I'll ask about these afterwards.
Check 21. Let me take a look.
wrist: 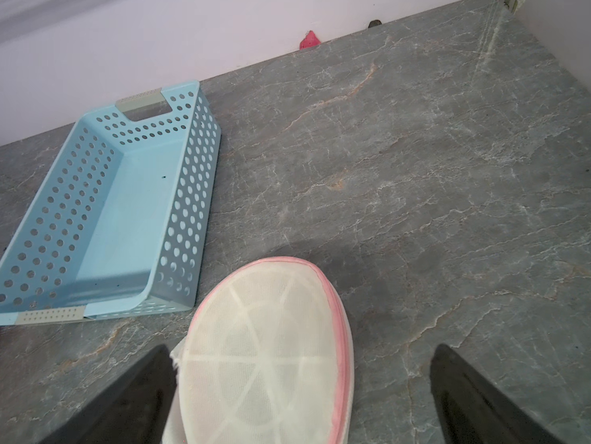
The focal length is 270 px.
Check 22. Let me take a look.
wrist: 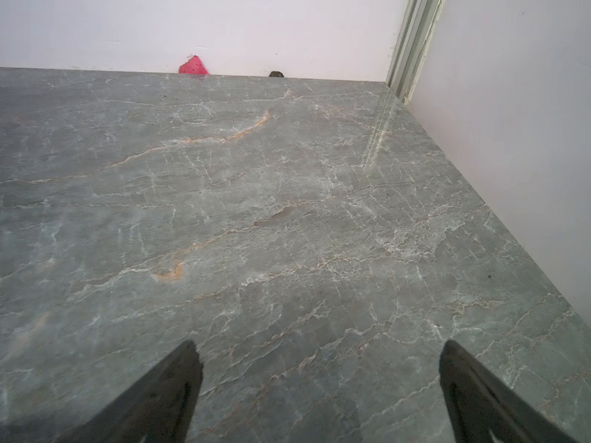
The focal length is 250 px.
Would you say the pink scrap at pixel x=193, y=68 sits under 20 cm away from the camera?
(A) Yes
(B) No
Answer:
(B) No
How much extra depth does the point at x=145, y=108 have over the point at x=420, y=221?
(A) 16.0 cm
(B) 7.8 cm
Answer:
(B) 7.8 cm
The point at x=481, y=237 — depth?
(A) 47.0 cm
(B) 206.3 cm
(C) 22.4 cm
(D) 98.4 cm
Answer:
(C) 22.4 cm
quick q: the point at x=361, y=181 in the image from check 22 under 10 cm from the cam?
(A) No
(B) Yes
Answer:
(A) No
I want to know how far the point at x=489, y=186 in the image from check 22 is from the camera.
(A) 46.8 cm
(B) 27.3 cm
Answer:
(B) 27.3 cm
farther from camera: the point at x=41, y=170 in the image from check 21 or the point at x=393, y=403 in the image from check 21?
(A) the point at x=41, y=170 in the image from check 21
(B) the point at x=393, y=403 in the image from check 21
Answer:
(A) the point at x=41, y=170 in the image from check 21
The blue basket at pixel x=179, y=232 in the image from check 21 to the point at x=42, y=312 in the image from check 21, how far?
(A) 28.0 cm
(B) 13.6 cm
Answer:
(B) 13.6 cm
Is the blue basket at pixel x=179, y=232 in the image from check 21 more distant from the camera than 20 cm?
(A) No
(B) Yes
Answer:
(B) Yes
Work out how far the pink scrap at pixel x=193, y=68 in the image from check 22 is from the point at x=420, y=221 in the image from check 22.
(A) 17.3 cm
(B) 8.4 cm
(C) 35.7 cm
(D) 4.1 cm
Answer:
(C) 35.7 cm
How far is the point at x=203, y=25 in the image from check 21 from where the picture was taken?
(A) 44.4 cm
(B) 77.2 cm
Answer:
(A) 44.4 cm
